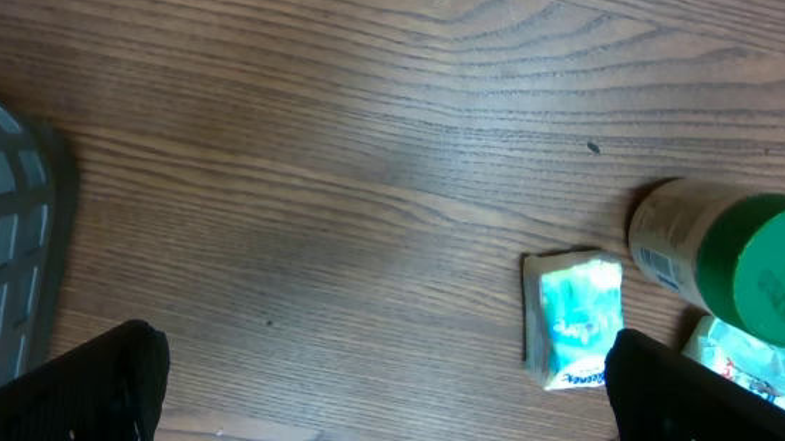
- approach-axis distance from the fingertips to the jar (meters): 0.097
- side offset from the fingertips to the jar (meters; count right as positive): 0.153
